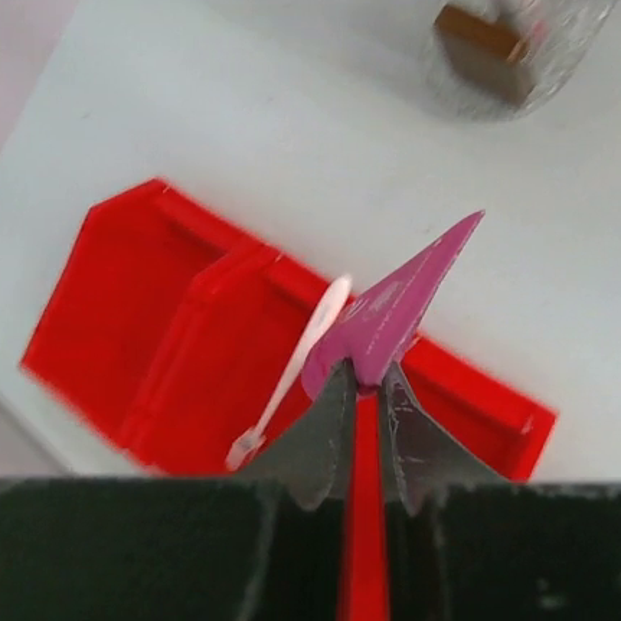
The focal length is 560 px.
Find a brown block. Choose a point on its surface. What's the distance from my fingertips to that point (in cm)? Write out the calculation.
Where the fingertips would meet: pixel (368, 352), depth ≈ 14.9 cm
Brown block: pixel (487, 51), depth ≈ 33.5 cm
Forward = object depth − fingertip depth = 33.5 − 14.9 = 18.6 cm
Right of the fingertips ≈ 6.9 cm
Down from the fingertips ≈ -15.8 cm
Total distance = √(forward² + right² + down²) = √(18.6² + 6.9² + (-15.8)²) = 25.4 cm
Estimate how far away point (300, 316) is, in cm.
44.5
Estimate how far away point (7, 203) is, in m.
0.559
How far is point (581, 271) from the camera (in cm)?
38.9
